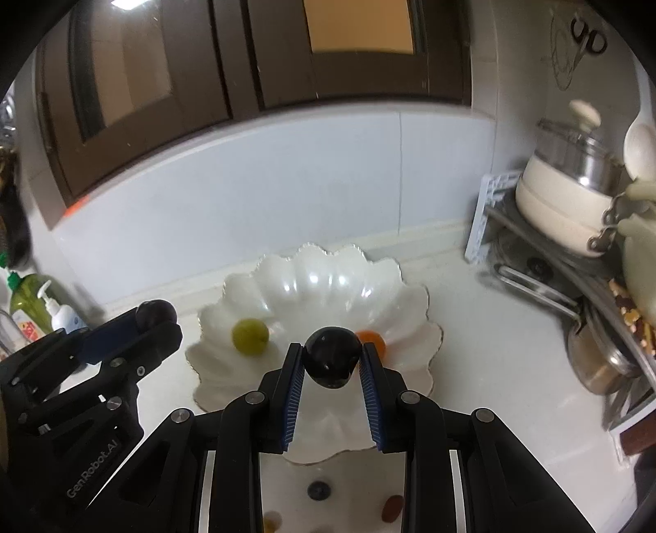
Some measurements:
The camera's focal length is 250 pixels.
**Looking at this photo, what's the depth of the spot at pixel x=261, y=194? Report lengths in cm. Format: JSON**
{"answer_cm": 30.8}

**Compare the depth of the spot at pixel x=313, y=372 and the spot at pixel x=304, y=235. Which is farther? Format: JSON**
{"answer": "spot at pixel x=304, y=235"}

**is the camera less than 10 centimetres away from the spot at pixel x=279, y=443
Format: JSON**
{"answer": true}

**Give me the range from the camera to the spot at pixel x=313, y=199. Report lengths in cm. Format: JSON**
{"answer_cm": 33.1}

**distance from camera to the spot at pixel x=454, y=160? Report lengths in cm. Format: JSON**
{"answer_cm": 32.9}

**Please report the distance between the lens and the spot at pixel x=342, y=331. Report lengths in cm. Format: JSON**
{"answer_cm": 11.6}

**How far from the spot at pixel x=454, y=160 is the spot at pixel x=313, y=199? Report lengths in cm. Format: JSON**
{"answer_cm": 23.1}

